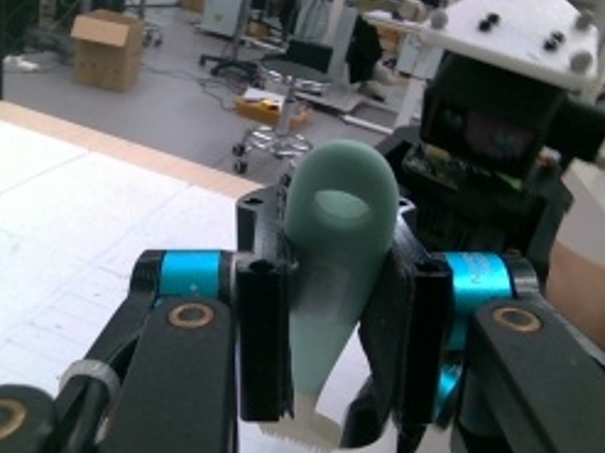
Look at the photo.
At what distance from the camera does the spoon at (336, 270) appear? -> around 9.4 centimeters
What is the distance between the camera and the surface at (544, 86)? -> around 16.6 centimeters
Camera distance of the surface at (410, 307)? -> around 8.2 centimeters
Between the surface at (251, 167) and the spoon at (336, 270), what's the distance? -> around 221.6 centimeters
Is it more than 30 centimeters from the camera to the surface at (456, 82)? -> no
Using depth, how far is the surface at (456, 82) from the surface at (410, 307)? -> around 11.4 centimeters
